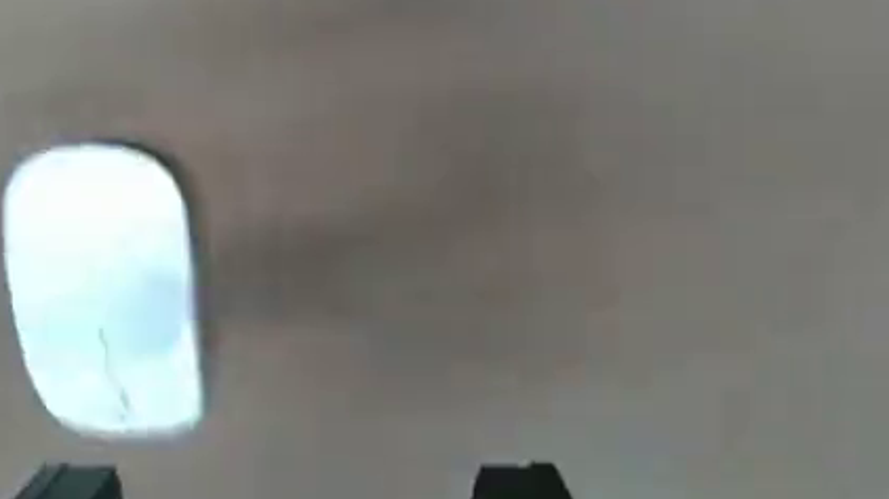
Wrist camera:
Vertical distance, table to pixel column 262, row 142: 0.000 m
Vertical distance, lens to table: 0.243 m
